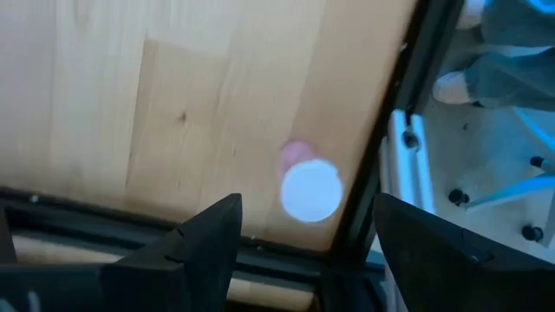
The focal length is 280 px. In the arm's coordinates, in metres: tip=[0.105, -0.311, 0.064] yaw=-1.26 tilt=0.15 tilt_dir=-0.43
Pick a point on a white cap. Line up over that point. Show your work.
White cap: at (310, 182)
Where the gripper would land: (300, 195)
Offset right in the picture: about 0.004 m
Offset up in the picture: about 0.006 m
Picture right, in the arm's axes = (cos(yaw), sin(yaw)) = (cos(-1.26), sin(-1.26)) = (0.306, -0.952)
Picture up, in the arm's axes = (-sin(yaw), cos(yaw)) = (0.952, 0.306)
Move = offset right * picture right + offset up * picture up = 0.004 * (0.306, -0.952) + 0.006 * (0.952, 0.306) = (0.007, -0.002) m
Goal = tip + move = (0.105, -0.311) + (0.007, -0.002) = (0.112, -0.313) m
Distance to move = sqrt(0.007^2 + (-0.002)^2) = 0.007 m
Lined up before moving (within 0.02 m)? 0.007 < 0.02, so yes
